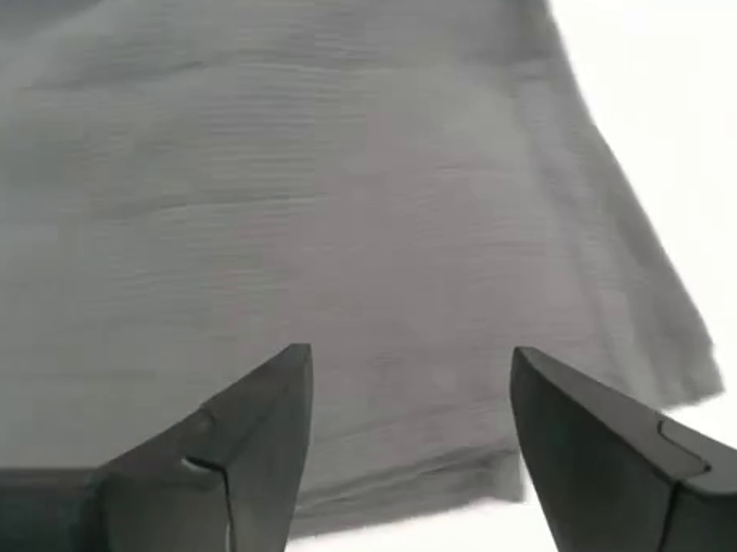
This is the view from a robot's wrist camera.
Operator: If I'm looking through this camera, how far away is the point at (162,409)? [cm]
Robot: 17.4 cm
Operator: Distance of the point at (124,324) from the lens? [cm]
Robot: 18.4 cm
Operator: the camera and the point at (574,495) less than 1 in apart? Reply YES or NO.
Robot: NO
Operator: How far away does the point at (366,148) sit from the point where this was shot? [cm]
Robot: 21.7 cm
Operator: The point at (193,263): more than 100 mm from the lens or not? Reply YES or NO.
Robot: YES
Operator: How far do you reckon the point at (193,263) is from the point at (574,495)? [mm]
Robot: 154 mm
